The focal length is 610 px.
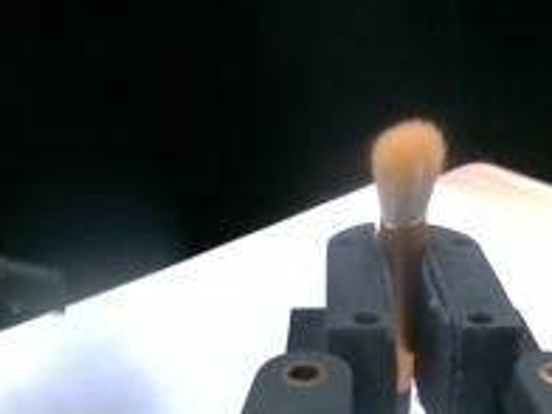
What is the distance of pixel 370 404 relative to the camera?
3.00 inches

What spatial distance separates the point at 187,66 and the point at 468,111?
0.711 metres

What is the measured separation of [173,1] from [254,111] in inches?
10.62

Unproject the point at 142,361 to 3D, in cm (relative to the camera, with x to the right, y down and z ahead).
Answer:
(-9.6, 11.3, 45.2)

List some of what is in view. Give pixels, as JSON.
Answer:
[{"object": "makeup brush", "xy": [404, 204]}]

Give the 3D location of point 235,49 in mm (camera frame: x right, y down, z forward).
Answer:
(-79, -322, 1288)

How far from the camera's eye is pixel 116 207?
1.254 metres

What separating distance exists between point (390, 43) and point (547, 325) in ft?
3.858

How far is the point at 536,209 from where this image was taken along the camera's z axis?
1.842 ft

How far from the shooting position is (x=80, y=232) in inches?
48.66

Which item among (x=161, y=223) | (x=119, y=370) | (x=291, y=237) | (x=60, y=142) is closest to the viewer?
(x=119, y=370)

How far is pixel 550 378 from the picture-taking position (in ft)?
0.215

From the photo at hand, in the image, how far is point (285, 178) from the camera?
1.414 m

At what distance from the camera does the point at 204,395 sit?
0.404m

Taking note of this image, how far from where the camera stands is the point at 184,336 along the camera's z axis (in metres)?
0.469

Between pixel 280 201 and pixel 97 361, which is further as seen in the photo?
pixel 280 201

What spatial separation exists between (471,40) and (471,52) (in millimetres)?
27
